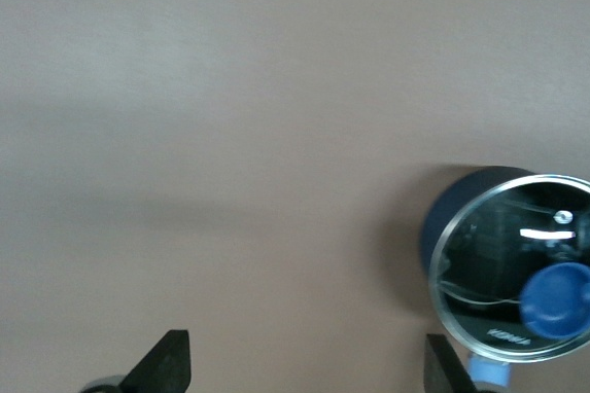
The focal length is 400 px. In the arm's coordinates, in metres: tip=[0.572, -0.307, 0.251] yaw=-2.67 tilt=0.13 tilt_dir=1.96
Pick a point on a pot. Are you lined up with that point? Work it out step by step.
Pot: pixel (441, 223)
Going straight down, the gripper lands at: (325, 212)
Gap right in the image ≈ 0.102 m
Gap up in the image ≈ 0.004 m
Image right, in the arm's axes = (cos(yaw), sin(yaw)) = (cos(-2.67), sin(-2.67)) = (-0.891, -0.454)
Image up, in the arm's axes = (-sin(yaw), cos(yaw)) = (0.454, -0.891)
Move = gap right * image right + gap up * image up = 0.102 * (-0.891, -0.454) + 0.004 * (0.454, -0.891) = (-0.089, -0.050) m
Target = tip + move = (0.572, -0.307) + (-0.089, -0.050) = (0.483, -0.357) m
Length of the move = sqrt((-0.089)^2 + (-0.050)^2) = 0.102 m
Lined up (within 0.02 m)? 0.102 >= 0.02, so no
